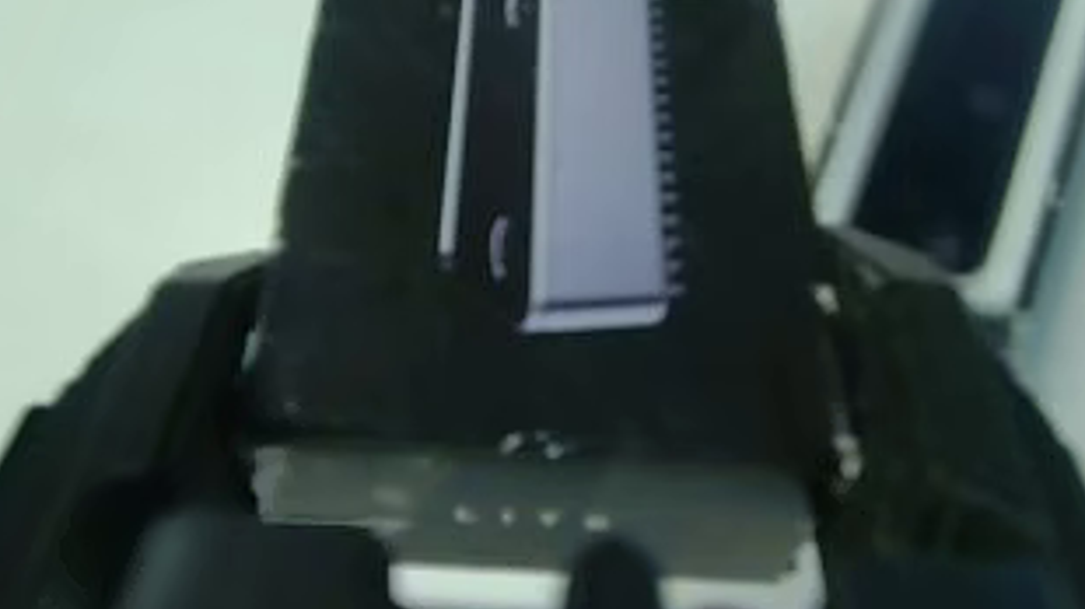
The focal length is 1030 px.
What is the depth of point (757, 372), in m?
0.10
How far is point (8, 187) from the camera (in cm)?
32.8
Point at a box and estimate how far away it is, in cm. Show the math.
Pixel: (869, 89)
Edges: (852, 60), (1077, 125)
Size in pixels = sqrt((1077 - 852)^2 + (125 - 60)^2) = 234 px
True size ≈ 5.2 cm
Depth = focal length * true size / size in pixels = 1030 * 5.2 / 234 = 22.9 cm
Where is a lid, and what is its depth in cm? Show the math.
Pixel: (540, 103)
Edges: (307, 93), (799, 134)
Size in pixels = sqrt((799 - 307)^2 + (134 - 93)^2) = 494 px
True size ≈ 5.3 cm
Depth = focal length * true size / size in pixels = 1030 * 5.3 / 494 = 11.1 cm
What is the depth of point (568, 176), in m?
0.11
